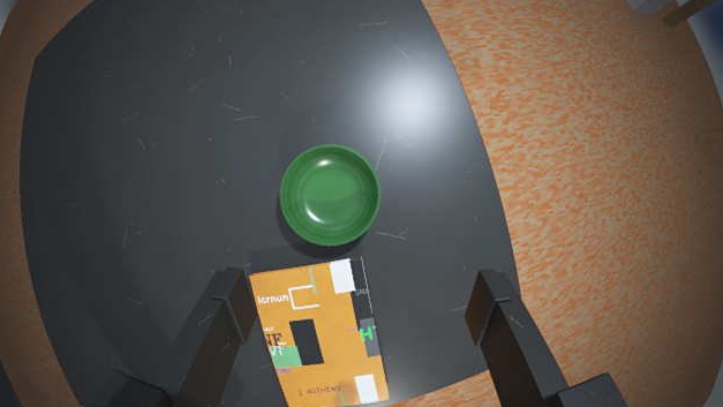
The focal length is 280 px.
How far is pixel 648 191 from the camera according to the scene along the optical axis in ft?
3.142

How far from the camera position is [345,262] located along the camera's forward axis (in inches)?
11.12

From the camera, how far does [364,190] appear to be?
29.1 cm

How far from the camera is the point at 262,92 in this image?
0.301 meters

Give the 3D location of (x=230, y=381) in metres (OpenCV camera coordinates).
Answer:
(-0.173, 0.233, 0.287)

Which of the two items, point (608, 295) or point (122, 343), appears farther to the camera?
point (608, 295)

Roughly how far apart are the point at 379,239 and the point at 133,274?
0.343 meters

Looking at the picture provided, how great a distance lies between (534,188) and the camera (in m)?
0.937

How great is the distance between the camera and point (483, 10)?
96.2 centimetres

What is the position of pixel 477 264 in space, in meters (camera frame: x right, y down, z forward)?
(0.135, 0.071, 0.300)

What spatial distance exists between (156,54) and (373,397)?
1.834 ft

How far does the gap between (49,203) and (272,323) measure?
1.663 feet

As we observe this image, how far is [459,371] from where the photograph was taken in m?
0.295

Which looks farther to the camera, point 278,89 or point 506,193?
point 506,193

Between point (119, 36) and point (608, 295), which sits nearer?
point (119, 36)

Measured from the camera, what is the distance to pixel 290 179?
27.9 centimetres

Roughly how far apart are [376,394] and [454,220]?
0.226m
